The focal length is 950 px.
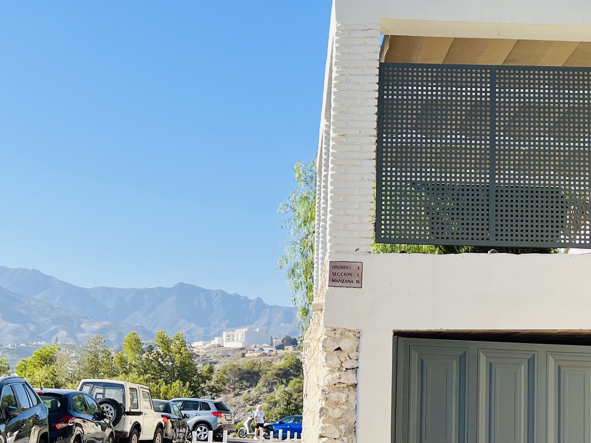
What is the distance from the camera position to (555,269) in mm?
7978

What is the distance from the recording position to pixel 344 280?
25.9 feet

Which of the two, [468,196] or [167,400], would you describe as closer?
[468,196]

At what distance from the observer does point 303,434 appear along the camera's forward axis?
43.0 ft

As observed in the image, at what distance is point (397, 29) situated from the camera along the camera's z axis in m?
8.85

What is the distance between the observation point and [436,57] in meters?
11.3

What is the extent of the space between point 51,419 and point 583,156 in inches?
456

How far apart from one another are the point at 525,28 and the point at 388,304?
9.54 feet

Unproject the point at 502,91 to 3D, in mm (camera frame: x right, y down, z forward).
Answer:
(1854, -1156, 8558)

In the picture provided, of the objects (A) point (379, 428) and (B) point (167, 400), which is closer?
(A) point (379, 428)

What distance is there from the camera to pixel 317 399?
8.74 m

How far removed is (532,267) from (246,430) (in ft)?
138

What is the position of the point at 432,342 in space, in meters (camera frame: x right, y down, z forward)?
(1.17, 1.04, 8.04)

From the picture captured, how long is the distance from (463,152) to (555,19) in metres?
1.47

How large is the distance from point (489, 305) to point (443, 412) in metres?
0.98

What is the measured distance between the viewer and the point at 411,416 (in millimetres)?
7918

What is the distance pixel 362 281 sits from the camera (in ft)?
25.9

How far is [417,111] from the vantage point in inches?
335

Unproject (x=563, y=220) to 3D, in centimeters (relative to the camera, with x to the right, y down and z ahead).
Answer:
(236, 0, 838)

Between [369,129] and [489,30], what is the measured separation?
5.01ft
